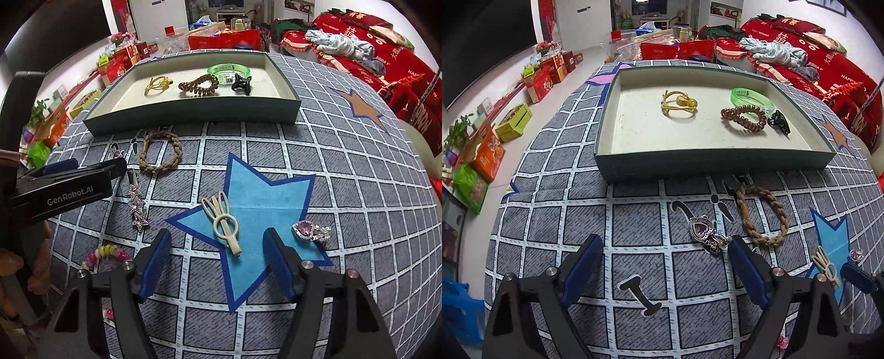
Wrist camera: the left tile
- Compute the depth of the grey tablecloth @ 345,176 in camera coordinates. Answer in metres. Answer in JSON.
- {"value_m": 0.143}
- point 159,165 vs the light-blue star @ 256,199, which is further away
Answer in JSON.
- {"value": "point 159,165"}
- I want the one farther from the camera, point 280,99 or point 92,224. Answer in JSON.
- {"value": "point 280,99"}
- Which is the far one, point 167,247 or point 125,118? Answer in JSON.
- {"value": "point 125,118"}
- Order point 259,190 and point 137,149 by distance to the camera: which is closest? Answer in JSON.
- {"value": "point 259,190"}
